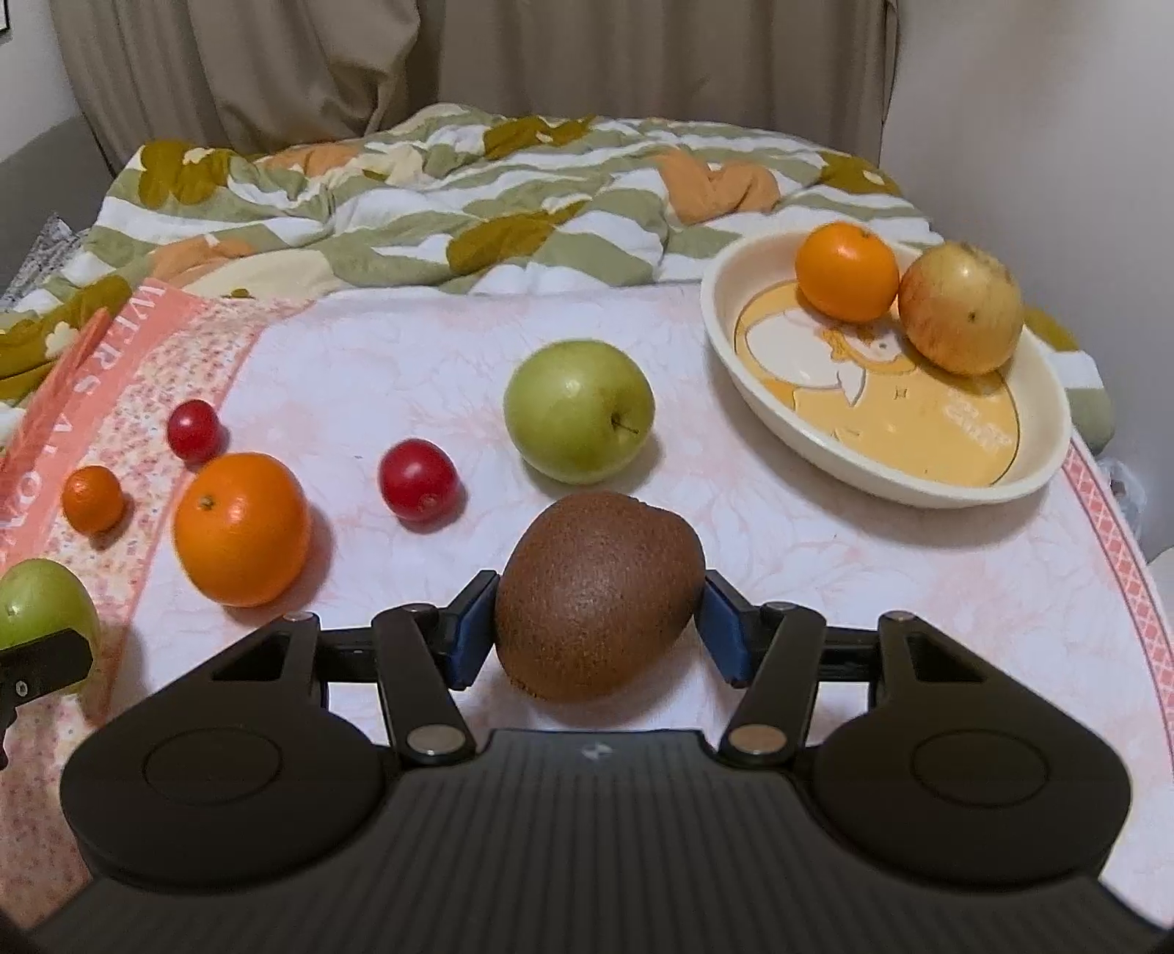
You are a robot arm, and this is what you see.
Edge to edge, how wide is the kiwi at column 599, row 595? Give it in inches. 1.7
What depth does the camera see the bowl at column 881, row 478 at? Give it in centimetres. 17.3
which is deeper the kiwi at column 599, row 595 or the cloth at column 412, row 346 cloth
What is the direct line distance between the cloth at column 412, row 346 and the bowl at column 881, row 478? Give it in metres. 0.228
